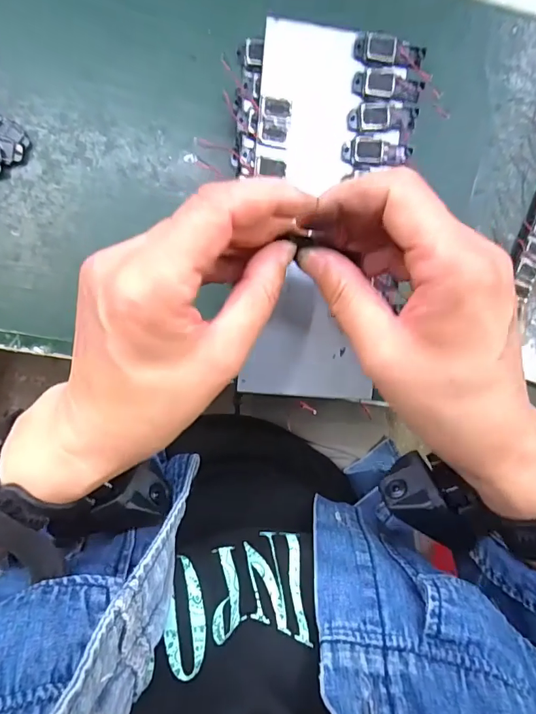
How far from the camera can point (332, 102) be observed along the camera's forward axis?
0.25 m

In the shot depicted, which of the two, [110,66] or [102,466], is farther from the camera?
[110,66]

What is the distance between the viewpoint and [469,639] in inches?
7.30

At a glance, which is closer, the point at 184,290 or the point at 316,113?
the point at 184,290

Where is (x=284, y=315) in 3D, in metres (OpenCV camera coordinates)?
(0.009, -0.024, 0.259)

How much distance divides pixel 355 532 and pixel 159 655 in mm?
119

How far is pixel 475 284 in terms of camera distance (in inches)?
6.41

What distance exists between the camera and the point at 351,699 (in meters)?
0.17

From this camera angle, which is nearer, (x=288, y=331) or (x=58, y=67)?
(x=288, y=331)

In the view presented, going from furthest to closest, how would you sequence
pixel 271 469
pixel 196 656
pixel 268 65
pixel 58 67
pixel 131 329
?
1. pixel 271 469
2. pixel 58 67
3. pixel 268 65
4. pixel 196 656
5. pixel 131 329

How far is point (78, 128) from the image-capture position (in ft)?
0.99

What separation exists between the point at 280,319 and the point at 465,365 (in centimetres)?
11.2

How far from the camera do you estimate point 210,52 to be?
1.013 feet

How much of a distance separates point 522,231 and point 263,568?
0.31m

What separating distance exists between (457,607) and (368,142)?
0.24 m

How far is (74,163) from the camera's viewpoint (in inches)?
11.95

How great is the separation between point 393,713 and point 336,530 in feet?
0.29

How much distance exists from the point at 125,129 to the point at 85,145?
1.11 inches

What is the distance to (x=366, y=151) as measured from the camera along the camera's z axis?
254 millimetres

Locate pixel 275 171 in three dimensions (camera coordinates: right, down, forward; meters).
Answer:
(0.004, -0.102, 0.250)

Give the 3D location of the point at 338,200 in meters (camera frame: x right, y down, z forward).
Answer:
(0.028, -0.062, 0.181)

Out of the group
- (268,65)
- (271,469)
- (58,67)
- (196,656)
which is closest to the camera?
(196,656)

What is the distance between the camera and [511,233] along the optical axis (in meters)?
0.35
